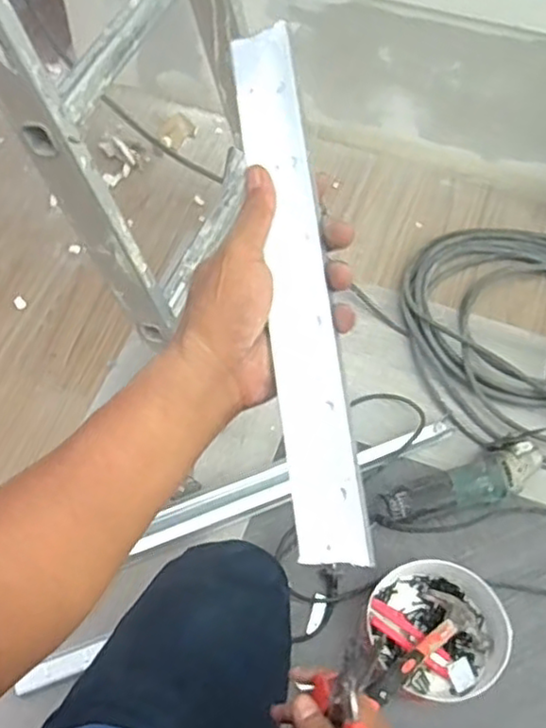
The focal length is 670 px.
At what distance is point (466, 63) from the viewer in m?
1.187

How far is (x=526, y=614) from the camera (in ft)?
2.950

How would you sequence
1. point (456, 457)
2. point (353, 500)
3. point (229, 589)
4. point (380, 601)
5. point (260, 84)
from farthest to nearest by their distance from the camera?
point (456, 457) → point (380, 601) → point (229, 589) → point (260, 84) → point (353, 500)

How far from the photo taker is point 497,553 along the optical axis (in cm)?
95.6

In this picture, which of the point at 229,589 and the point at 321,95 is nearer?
the point at 229,589

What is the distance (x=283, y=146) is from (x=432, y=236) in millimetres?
868

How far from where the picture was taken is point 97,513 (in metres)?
0.376

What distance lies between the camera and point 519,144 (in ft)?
4.102

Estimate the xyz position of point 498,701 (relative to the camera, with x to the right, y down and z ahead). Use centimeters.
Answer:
(28.6, 42.8, 82.7)

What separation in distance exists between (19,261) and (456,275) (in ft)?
2.505

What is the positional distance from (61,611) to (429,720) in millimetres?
623

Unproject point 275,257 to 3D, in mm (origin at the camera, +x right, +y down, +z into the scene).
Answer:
(1, -63, 421)

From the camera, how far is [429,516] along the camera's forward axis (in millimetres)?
945

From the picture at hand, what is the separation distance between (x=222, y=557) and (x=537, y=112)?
0.906m

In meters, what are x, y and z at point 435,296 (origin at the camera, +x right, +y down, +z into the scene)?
(0.273, -0.110, 1.195)

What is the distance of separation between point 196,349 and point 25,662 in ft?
0.715

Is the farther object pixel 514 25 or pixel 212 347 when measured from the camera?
pixel 514 25

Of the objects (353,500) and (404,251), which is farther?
(404,251)

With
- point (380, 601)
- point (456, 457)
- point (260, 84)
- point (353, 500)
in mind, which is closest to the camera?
point (353, 500)

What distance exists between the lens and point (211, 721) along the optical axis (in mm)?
589

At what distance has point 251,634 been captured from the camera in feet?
2.265

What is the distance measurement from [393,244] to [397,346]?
217 mm

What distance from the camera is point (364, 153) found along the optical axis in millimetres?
1382
